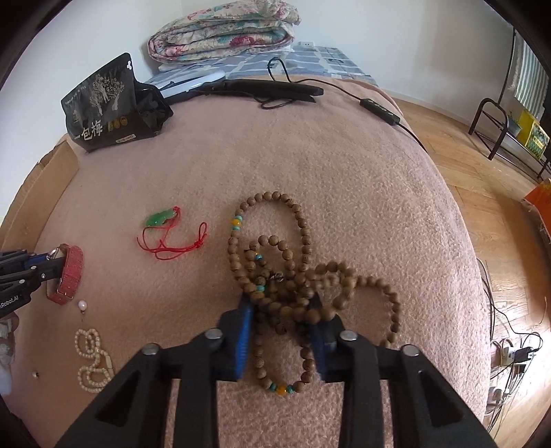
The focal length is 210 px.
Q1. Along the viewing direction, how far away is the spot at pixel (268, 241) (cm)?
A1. Approx. 14.0 centimeters

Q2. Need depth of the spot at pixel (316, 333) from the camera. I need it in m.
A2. Approx. 0.083 meters

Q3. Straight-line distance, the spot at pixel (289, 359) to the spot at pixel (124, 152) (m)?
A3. Approx. 0.332 meters

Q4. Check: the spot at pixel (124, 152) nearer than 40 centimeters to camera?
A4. Yes

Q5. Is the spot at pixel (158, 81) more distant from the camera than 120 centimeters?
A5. No

